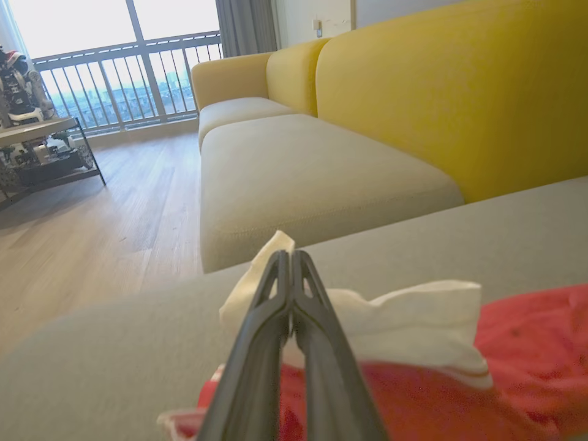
Give the depth of the surface at (333,82) relative to the camera. No need to be exact. Answer: 1302 millimeters.
Looking at this photo, would you say the wood floor near (81,214) is nearer to the camera than the surface at (379,192)? Yes or no? Answer: No.
Which of the surface at (261,161) and the surface at (341,56) is at the greater distance from the camera? Answer: The surface at (341,56).
What's the z-distance of the surface at (456,226) from the camera? No need to be exact. Answer: 404 millimeters.
Estimate the camera's range to the surface at (219,172). No need to be exact. Answer: 833 millimeters.
Depth of the surface at (396,41) from the viewer? No need to be exact. Answer: 870 millimeters.
